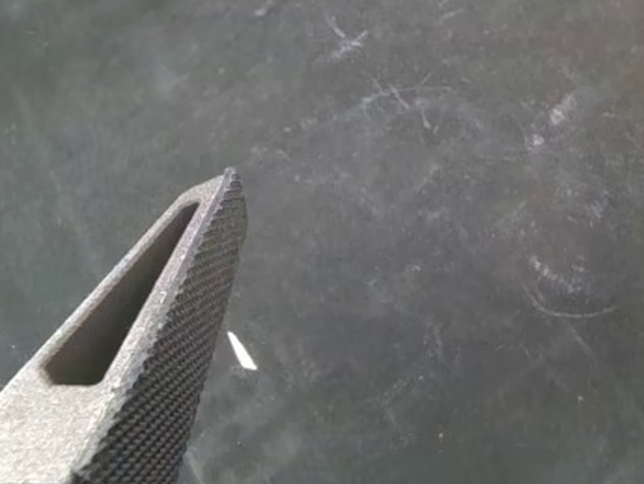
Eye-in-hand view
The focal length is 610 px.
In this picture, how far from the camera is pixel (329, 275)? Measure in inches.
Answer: About 11.0 in
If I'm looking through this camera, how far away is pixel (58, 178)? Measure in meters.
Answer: About 0.360 m
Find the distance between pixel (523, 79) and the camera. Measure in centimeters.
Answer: About 28.2 cm
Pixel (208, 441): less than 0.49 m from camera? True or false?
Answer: True
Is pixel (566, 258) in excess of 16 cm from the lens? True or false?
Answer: True
